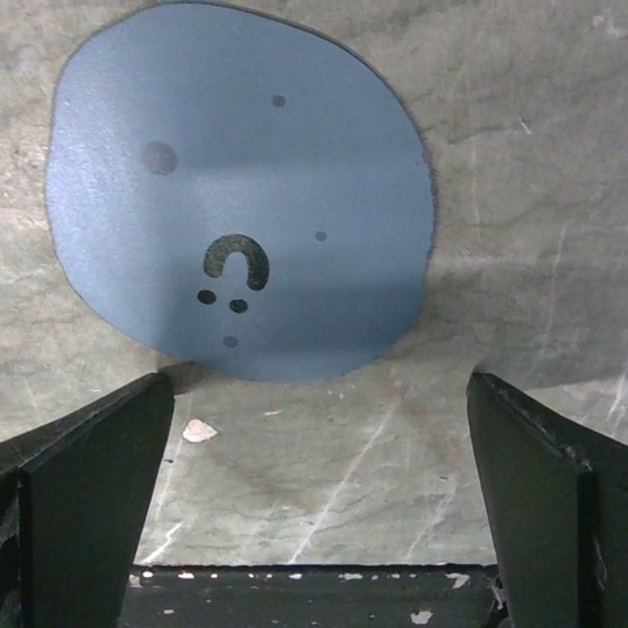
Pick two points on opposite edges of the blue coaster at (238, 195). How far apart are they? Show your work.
True size ≈ 8.0 cm
Opposite edges: (49, 164), (433, 223)
Size in pixels = √((433 - 49)² + (223 - 164)²) = 389 px
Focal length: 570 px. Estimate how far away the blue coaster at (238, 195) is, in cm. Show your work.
Distance from the camera = focal length × true size / size in pixels = 570 × 8.0 / 389 = 11.7 cm
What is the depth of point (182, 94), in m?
0.107
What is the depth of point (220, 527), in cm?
19.3
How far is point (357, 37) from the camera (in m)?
0.101
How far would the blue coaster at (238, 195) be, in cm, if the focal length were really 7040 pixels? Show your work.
Distance from the camera = focal length × true size / size in pixels = 7040 × 8.0 / 389 = 144.8 cm
